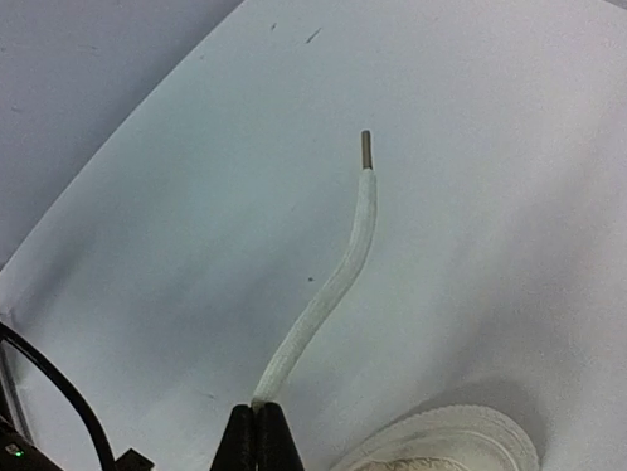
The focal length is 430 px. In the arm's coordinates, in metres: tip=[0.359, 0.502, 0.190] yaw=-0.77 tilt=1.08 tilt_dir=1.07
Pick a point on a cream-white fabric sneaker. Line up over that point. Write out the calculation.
Cream-white fabric sneaker: pixel (451, 453)
Spot straight below the gripper: (394, 424)
Gap right in the image ≈ 0.034 m
Gap up in the image ≈ -0.021 m
Image right, in the arm's axes = (cos(yaw), sin(yaw)) = (cos(-0.77), sin(-0.77)) = (0.718, -0.696)
Image up, in the arm's axes = (-sin(yaw), cos(yaw)) = (0.696, 0.718)
Move = gap right × image right + gap up × image up = 0.034 × (0.718, -0.696) + (-0.021) × (0.696, 0.718) = (0.010, -0.039) m
Goal = tip + move = (0.359, 0.502) + (0.010, -0.039) = (0.369, 0.463) m
Length of the move = √(0.010² + (-0.039)²) = 0.040 m
Lined up before moving (within 0.02 m)? 0.040 ≥ 0.02, so no
